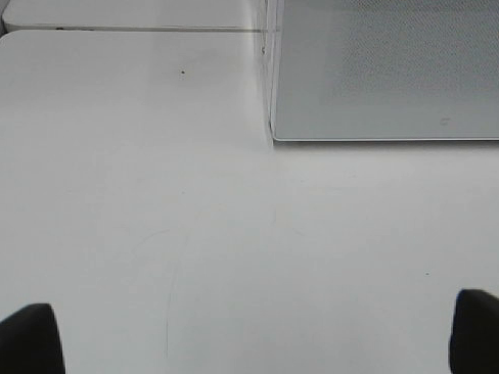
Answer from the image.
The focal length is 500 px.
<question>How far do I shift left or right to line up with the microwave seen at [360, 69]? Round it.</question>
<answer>4 inches to the right</answer>
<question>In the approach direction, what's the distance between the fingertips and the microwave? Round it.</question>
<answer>15 inches</answer>
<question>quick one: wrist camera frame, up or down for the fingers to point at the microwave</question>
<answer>up</answer>
